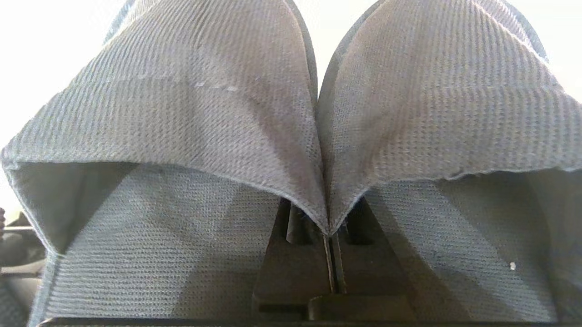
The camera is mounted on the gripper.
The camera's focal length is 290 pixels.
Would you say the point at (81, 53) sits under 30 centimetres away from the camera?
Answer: no
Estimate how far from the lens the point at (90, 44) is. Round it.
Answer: about 39 centimetres
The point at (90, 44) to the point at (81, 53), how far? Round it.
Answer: about 2 centimetres
